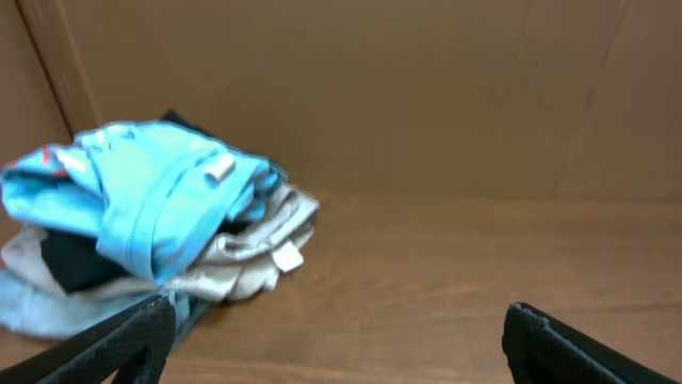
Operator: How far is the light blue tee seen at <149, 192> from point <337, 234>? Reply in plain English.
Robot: From the light blue tee seen at <149, 192> to point <337, 234> it is 25.4 cm.
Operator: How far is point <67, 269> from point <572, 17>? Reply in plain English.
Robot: From point <67, 269> to point <572, 17> it is 67.2 cm.
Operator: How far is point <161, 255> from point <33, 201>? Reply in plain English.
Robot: From point <161, 255> to point <33, 201> it is 15.0 cm.
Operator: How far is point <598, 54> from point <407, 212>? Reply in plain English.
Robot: From point <598, 54> to point <407, 212> it is 36.7 cm.
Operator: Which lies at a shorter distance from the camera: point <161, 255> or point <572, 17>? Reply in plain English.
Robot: Of point <161, 255> and point <572, 17>, the one in front from the camera's view is point <161, 255>.
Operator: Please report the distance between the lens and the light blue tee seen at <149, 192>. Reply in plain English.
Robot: From where the picture was taken, the light blue tee seen at <149, 192> is about 32.0 cm away.
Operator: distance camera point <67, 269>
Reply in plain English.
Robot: The depth of point <67, 269> is 29.1 cm.
